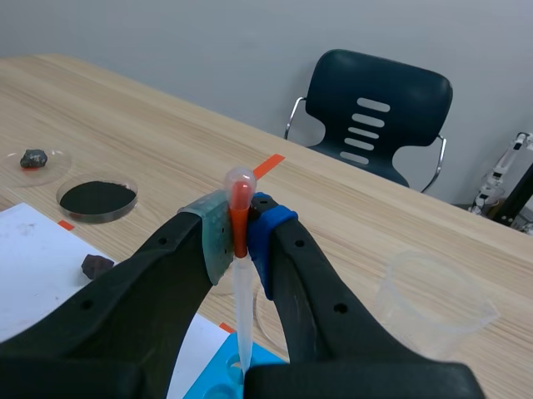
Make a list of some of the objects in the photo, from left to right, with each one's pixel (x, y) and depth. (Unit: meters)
petri dish: [12, 175], 0.407 m
dark rock: [32, 158], 0.416 m
white paper sheet: [41, 261], 0.313 m
black powder: [92, 198], 0.393 m
dark rock: [93, 267], 0.301 m
petri dish: [99, 197], 0.397 m
petri dish: [225, 286], 0.327 m
petri dish: [269, 322], 0.303 m
dark green chair: [369, 107], 1.097 m
petri dish: [425, 302], 0.275 m

